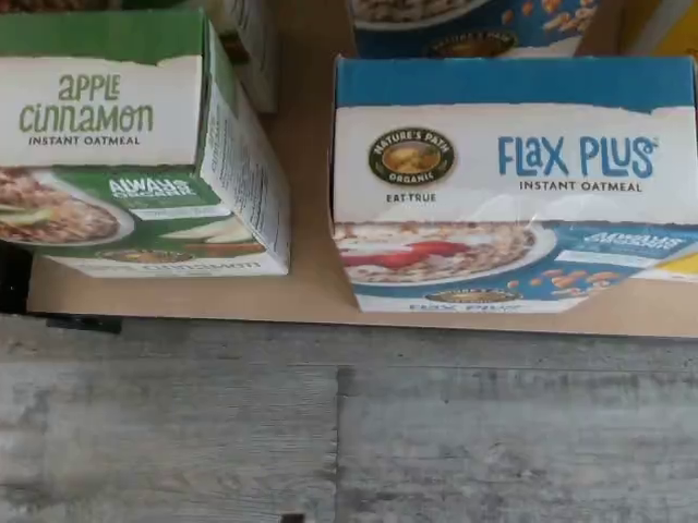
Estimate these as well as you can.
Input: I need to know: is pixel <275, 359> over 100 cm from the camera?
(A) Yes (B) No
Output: (B) No
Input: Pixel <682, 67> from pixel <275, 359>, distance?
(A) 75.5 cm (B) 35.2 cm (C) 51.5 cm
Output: (B) 35.2 cm
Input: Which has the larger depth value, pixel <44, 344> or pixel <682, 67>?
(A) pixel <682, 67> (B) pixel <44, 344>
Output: (B) pixel <44, 344>
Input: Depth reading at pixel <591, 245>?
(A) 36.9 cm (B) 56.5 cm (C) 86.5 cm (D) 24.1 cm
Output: (D) 24.1 cm
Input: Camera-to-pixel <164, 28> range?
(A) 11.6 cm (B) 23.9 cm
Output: (B) 23.9 cm
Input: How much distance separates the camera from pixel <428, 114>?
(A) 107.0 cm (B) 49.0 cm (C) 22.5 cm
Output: (C) 22.5 cm
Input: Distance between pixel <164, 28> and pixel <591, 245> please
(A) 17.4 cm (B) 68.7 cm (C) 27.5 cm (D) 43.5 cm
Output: (A) 17.4 cm
